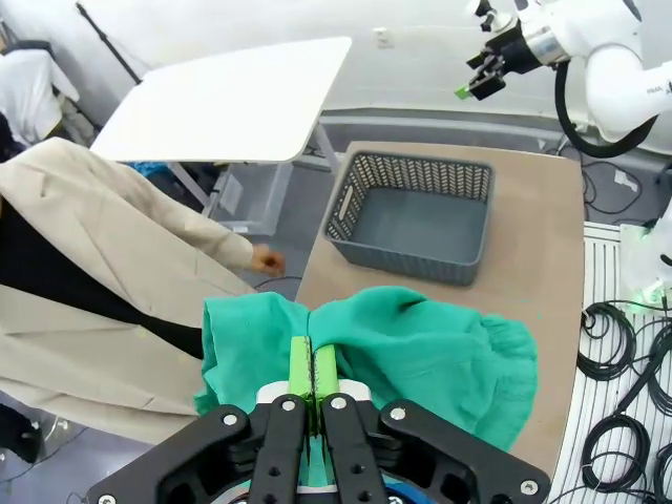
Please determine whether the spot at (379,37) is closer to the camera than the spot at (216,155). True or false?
false
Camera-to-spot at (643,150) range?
Somewhere near 5.0 feet.
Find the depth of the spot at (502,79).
Roughly 1.7 feet from the viewpoint.
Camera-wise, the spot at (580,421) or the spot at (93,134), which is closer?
It looks like the spot at (580,421) is nearer.
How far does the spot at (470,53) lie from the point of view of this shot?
Maybe 5.2 feet.
